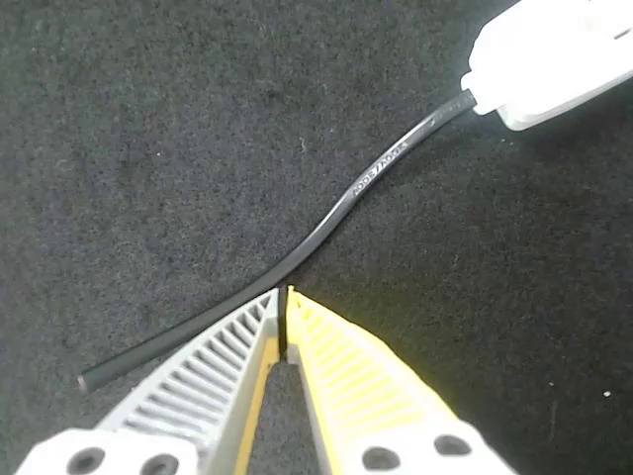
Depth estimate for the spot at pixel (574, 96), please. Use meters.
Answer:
About 0.113 meters.
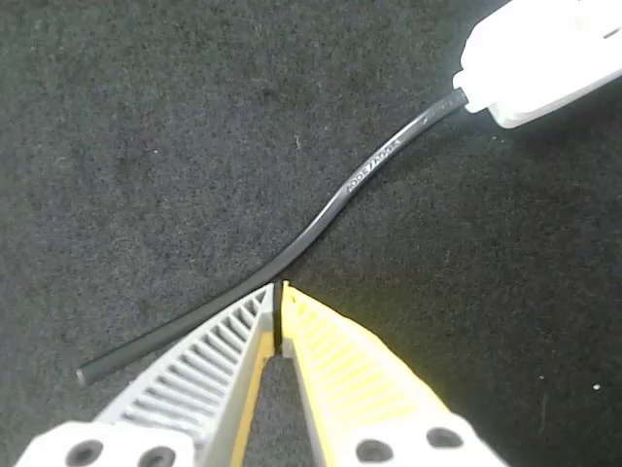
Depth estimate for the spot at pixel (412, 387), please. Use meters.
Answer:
About 0.085 meters.
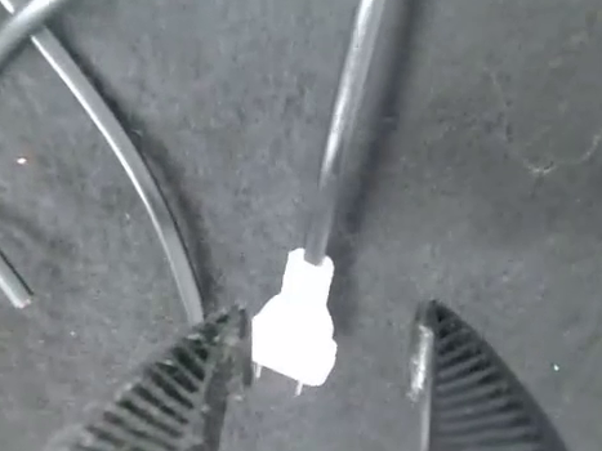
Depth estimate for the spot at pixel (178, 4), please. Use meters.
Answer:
About 0.122 meters.
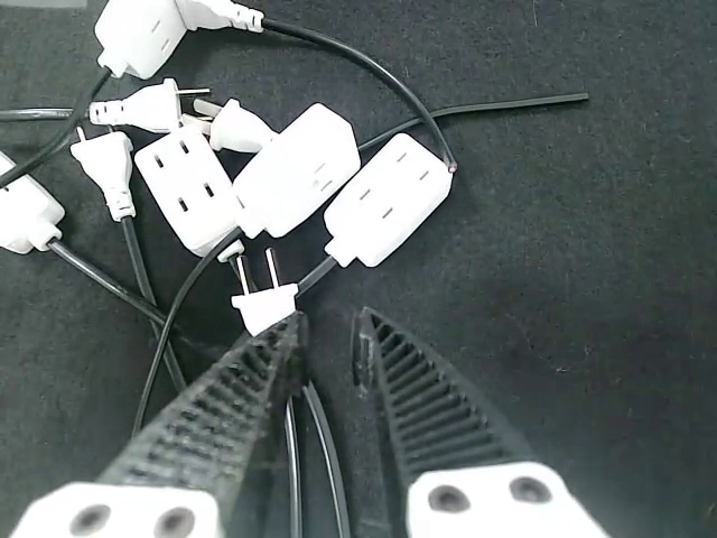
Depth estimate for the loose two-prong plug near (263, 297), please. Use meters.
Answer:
About 0.192 meters.
